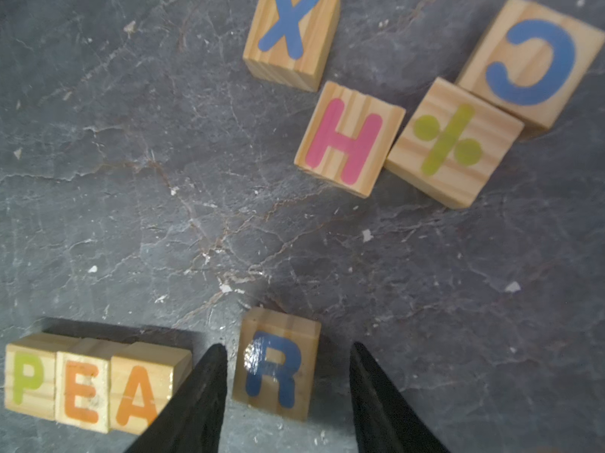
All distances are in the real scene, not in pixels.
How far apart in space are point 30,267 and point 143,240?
0.237 feet

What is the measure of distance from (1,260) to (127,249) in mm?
82

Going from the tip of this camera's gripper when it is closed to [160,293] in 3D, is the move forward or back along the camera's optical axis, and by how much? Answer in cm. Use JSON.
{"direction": "forward", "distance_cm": 2.1}

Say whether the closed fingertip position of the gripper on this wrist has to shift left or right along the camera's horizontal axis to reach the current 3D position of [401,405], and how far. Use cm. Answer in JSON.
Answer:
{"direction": "right", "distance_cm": 2.9}

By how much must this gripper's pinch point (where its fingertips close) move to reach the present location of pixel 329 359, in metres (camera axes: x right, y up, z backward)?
(0.015, -0.003, -0.010)

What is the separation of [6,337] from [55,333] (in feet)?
0.11

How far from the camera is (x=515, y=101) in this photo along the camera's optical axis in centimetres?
8.3

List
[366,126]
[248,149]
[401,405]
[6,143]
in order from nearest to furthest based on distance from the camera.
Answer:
[401,405]
[366,126]
[248,149]
[6,143]

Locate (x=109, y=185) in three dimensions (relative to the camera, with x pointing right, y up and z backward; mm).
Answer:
(-96, 19, -121)

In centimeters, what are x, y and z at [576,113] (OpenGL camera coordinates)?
(9.6, 3.7, -9.4)

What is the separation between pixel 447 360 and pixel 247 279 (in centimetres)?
8.4

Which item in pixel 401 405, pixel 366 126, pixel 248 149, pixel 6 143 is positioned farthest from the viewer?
pixel 6 143

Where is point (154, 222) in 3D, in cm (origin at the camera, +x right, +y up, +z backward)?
(-7.1, 0.2, -11.7)

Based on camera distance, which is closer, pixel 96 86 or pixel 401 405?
pixel 401 405

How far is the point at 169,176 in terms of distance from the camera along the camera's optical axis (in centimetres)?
11.6

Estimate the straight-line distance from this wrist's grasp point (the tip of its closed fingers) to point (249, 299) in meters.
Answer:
0.03

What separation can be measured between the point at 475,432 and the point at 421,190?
3.38 inches

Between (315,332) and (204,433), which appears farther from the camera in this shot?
(315,332)

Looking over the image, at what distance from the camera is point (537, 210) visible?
9.5 cm

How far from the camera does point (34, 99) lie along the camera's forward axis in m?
0.13

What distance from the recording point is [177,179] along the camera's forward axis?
0.378 ft

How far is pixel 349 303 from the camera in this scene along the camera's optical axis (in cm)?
10.5

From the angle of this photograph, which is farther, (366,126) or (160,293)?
(160,293)

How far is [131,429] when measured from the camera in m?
0.10

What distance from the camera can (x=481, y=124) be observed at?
0.09 metres

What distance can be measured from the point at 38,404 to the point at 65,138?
120 millimetres

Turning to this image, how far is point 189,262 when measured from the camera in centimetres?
11.5
